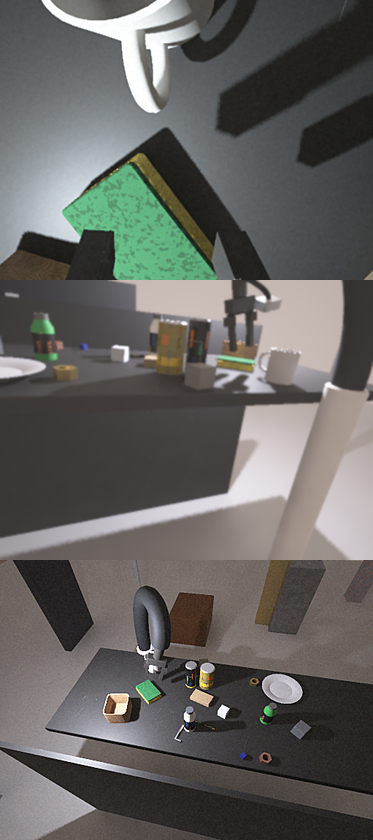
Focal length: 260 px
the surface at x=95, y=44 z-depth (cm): 17.1
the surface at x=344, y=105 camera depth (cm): 15.7
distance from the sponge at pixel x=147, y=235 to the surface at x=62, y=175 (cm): 8.9
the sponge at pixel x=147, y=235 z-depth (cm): 16.8
